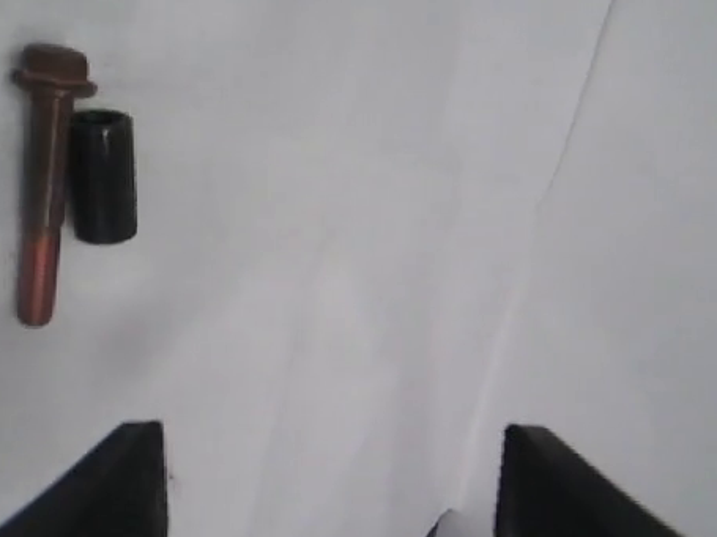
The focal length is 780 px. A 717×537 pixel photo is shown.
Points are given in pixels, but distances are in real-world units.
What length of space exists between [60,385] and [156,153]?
76 mm

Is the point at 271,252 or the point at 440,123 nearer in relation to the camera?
the point at 271,252

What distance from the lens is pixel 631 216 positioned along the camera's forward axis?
603 mm

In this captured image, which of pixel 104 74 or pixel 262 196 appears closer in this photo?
pixel 104 74

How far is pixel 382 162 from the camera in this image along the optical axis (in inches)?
14.65

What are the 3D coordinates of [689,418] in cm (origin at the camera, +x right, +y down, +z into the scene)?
(23.6, 10.7, 57.1)

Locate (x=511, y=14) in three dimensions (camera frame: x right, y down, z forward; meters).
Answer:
(0.088, -0.147, 0.457)

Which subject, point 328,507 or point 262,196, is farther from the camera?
point 328,507

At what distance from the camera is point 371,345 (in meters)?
0.42

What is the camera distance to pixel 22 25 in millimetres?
186

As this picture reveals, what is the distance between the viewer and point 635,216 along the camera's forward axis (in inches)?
23.70

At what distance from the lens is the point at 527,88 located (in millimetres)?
520

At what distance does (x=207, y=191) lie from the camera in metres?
0.27

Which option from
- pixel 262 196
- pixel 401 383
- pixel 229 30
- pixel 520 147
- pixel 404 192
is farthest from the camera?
pixel 520 147

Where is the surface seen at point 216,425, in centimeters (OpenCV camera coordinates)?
(-5.8, 6.4, 31.4)

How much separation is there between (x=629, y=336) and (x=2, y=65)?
19.86 inches

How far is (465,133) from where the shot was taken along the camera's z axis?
0.45 metres

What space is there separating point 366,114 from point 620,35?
1.164ft

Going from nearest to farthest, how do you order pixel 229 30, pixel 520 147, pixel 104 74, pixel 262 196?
pixel 104 74 → pixel 229 30 → pixel 262 196 → pixel 520 147

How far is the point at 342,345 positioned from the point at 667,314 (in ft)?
0.99

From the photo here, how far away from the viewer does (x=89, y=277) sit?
0.754 feet

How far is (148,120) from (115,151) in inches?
1.05

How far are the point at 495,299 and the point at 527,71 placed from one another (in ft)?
0.58
